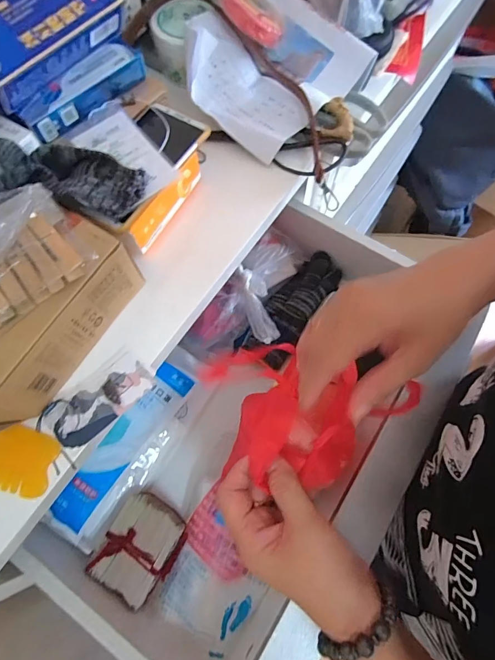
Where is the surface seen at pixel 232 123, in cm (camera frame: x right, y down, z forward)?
(-1.7, -24.1, 44.4)

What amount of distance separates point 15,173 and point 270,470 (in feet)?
1.080

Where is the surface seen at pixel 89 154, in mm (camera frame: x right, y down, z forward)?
(-147, -165, 356)

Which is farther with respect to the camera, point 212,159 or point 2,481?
point 212,159

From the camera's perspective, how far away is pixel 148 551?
40.7 cm

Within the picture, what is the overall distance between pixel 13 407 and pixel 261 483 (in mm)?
215

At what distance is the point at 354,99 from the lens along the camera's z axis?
47.4 cm

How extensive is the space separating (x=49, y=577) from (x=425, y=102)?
3.524ft

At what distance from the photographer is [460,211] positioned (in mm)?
1157

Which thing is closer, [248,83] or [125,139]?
[125,139]

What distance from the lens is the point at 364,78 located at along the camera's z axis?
0.464m

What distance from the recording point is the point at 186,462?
477mm

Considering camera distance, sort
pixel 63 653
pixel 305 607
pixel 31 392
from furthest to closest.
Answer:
1. pixel 63 653
2. pixel 31 392
3. pixel 305 607

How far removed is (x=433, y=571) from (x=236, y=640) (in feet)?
0.827

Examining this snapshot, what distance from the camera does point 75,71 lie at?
1.240 ft

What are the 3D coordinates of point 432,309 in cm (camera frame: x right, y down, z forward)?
(11.8, -1.3, 24.1)

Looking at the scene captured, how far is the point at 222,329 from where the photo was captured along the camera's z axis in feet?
1.616

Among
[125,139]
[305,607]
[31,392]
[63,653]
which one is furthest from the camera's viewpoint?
[63,653]

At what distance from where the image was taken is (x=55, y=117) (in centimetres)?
37.2

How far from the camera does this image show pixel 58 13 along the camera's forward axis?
1.135 feet

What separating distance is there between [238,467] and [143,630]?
9.19 inches

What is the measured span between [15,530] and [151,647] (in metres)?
0.173

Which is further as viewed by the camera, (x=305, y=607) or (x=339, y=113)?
(x=339, y=113)
